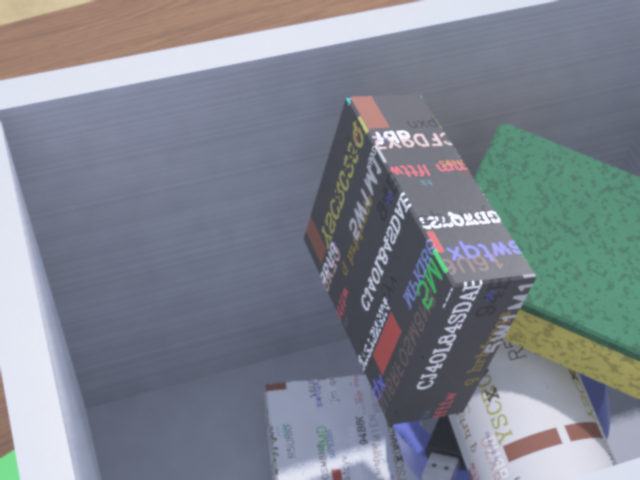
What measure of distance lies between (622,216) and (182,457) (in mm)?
246

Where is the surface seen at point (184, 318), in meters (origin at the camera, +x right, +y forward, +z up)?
(-0.063, 0.472, -0.037)

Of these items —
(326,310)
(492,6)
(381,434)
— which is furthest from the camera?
(326,310)

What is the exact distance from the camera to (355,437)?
0.475 metres

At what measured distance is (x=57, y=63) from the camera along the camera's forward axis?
65.8 centimetres

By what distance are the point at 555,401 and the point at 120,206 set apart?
0.180 m

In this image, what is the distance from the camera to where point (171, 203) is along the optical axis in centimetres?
40.2

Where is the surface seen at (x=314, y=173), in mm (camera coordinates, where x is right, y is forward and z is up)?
(-2, 417, 27)

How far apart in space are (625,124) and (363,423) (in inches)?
7.27

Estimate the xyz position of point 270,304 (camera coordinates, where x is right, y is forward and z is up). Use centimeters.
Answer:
(-2.4, 48.8, -3.1)

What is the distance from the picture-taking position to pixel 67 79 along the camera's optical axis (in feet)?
1.128

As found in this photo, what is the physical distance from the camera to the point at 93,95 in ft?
1.124

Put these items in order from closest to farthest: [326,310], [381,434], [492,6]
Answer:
[492,6] → [381,434] → [326,310]

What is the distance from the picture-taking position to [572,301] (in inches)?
13.86

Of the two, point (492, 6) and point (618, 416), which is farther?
point (618, 416)

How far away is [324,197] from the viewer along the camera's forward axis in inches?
14.57

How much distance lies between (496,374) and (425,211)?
3.68 inches

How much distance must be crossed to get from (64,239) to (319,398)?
0.154 m

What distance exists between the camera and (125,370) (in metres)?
0.492

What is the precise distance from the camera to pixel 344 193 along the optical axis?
35.4 cm

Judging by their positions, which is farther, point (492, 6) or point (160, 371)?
point (160, 371)

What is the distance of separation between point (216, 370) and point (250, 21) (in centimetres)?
27.5

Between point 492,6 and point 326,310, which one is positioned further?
point 326,310
